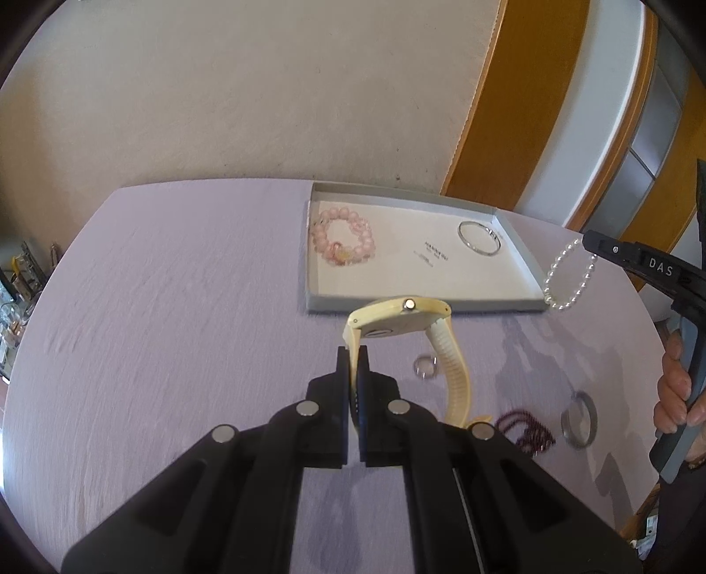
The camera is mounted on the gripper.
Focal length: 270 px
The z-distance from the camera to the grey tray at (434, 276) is 11.6 inches.
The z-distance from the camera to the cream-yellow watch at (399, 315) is 4.3 inches.
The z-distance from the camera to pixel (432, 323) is 4.7 inches.
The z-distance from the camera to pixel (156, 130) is 11.6 inches.
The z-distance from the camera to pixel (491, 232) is 14.7 inches.
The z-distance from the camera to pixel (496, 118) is 12.5 inches.
